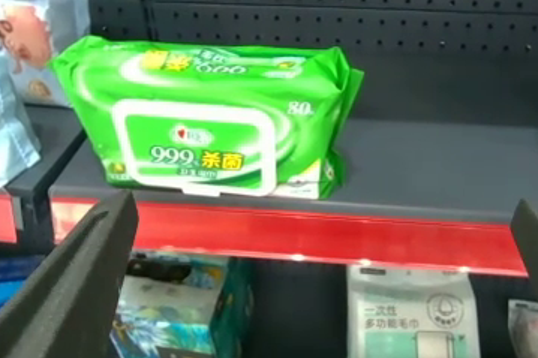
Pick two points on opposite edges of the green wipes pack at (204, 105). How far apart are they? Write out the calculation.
Actual size ≈ 10.4 cm
Opposite edges: (200, 193), (208, 46)
Size in the image = √((208 - 200)² + (193 - 46)²) = 147 px
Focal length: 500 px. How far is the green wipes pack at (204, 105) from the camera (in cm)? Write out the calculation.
Distance from the camera = focal length × actual size / size in the image = 500 × 10.4 / 147 = 35.4 cm
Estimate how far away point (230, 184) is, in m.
0.364
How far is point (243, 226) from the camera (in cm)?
38.2
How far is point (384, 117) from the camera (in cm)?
48.6
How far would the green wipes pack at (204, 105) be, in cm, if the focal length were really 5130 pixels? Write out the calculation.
Distance from the camera = focal length × actual size / size in the image = 5130 × 10.4 / 147 = 362.9 cm
